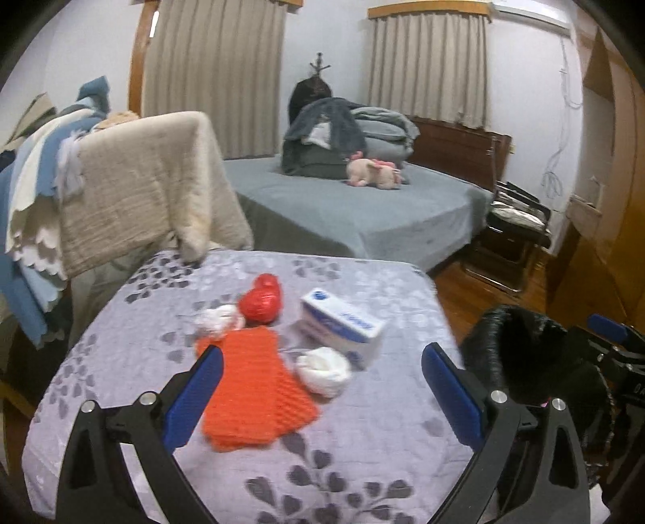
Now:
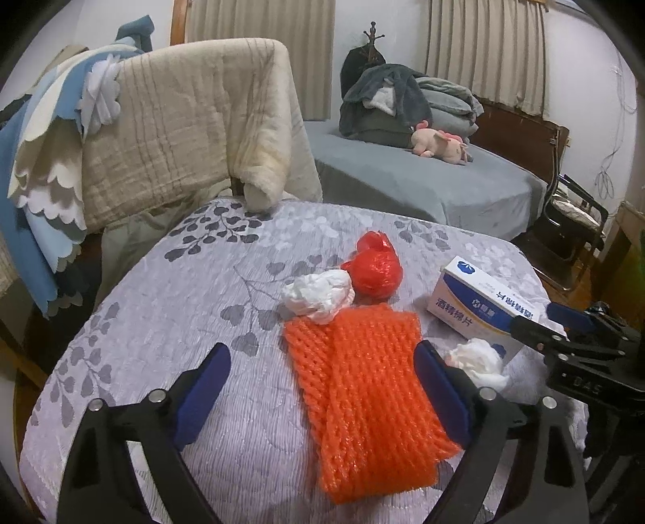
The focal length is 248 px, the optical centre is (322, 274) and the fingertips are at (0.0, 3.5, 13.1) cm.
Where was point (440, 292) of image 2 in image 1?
[305, 315]
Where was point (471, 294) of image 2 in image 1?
[322, 315]
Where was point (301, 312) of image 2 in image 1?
[204, 334]
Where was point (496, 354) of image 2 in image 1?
[339, 357]
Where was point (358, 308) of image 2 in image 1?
[241, 330]
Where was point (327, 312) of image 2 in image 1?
[217, 333]
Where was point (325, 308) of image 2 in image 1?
[216, 331]
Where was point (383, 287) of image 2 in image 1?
[261, 315]
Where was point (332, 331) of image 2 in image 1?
[222, 345]
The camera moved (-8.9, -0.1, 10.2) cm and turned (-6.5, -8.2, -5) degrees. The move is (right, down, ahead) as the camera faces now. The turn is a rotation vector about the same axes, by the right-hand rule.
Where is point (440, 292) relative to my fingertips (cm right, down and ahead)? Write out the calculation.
Match in image 1: (305, 315)
Lens distortion: too large to triangulate
Depth ≈ 20.8 cm
Right of the camera ≈ 10.7 cm
Down from the camera ≈ 1.6 cm
Offset = (right, down, depth) - fingertips = (10.7, 1.6, 20.8) - (0.0, 3.5, 13.1) = (10.7, -1.9, 7.7) cm
Between the fingers? no
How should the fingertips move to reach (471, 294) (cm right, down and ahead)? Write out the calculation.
Match in image 1: (322, 315)
Lens distortion: too large to triangulate
Depth ≈ 18.2 cm
Right of the camera ≈ 12.6 cm
Down from the camera ≈ 1.7 cm
Offset = (right, down, depth) - fingertips = (12.6, 1.7, 18.2) - (0.0, 3.5, 13.1) = (12.6, -1.8, 5.1) cm
Between the fingers? no
